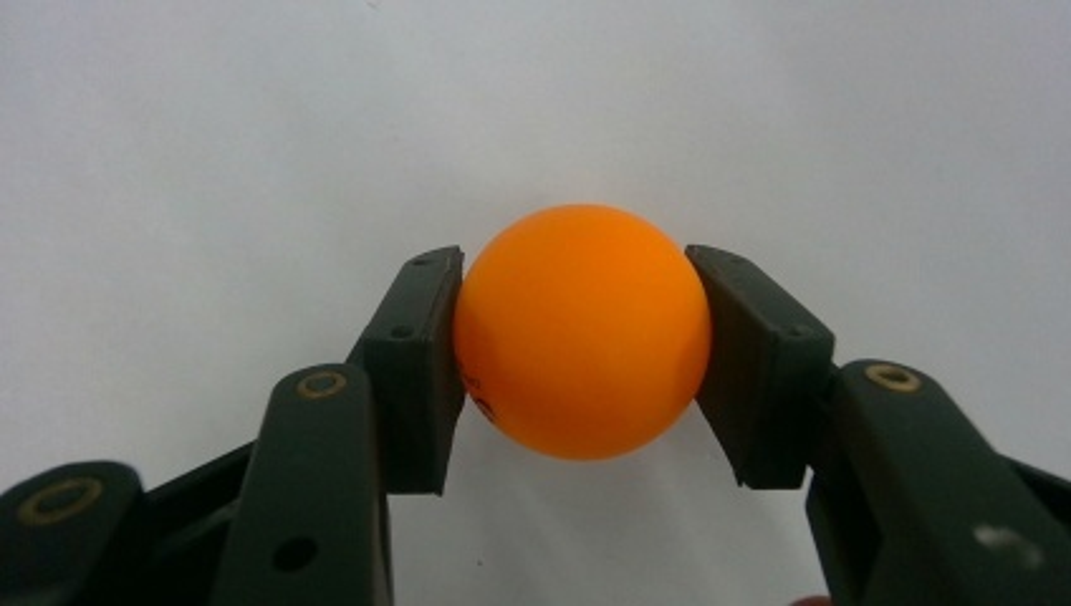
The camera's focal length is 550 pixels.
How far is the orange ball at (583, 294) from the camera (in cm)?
9.1
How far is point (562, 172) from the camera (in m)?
0.131
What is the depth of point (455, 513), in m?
0.132
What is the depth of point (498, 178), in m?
0.132
